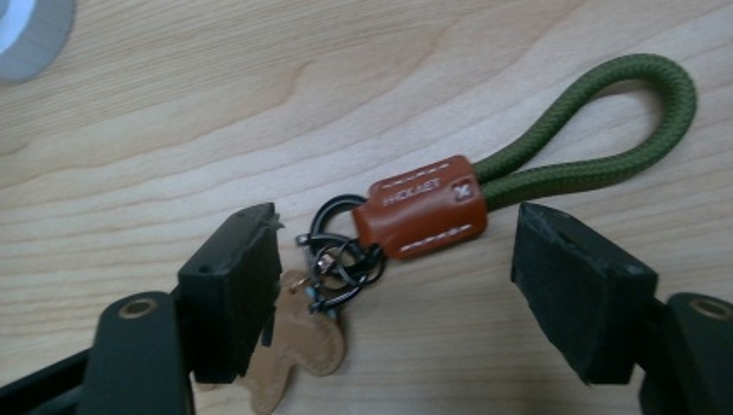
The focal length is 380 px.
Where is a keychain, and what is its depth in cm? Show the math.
Pixel: (426, 206)
Opposite edges: (277, 320), (675, 63)
Apparent size = √((675 − 277)² + (320 − 63)²) = 474 px
Actual size ≈ 14.2 cm
Distance from the camera = focal length × actual size ÷ apparent size = 380 × 14.2 ÷ 474 = 11.4 cm
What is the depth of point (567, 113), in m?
0.111
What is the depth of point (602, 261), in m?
0.064
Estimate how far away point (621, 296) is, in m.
0.062
